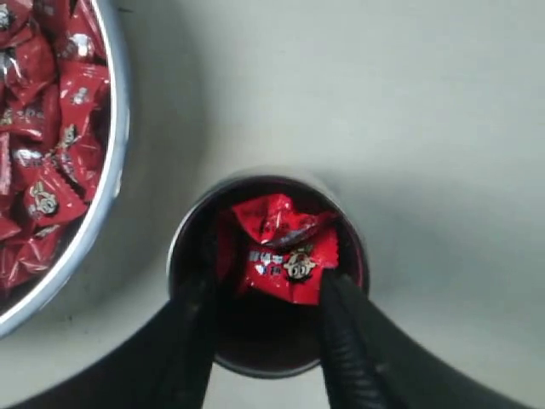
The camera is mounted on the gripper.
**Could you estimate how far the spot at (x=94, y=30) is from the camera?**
0.190 metres

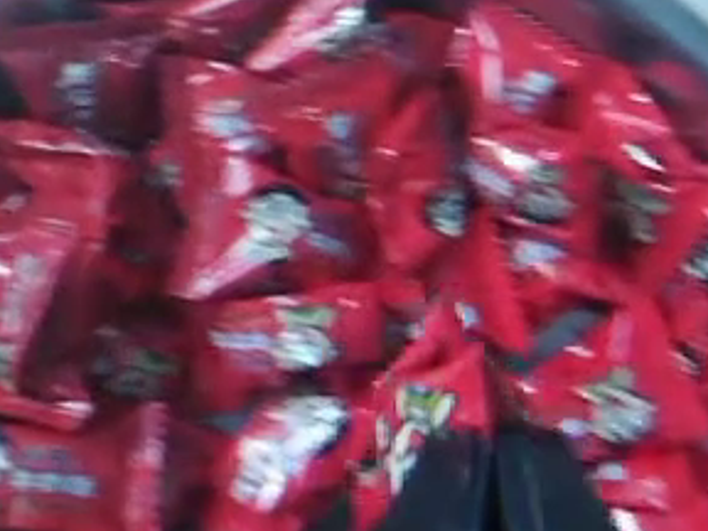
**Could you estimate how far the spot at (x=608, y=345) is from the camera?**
0.236 metres

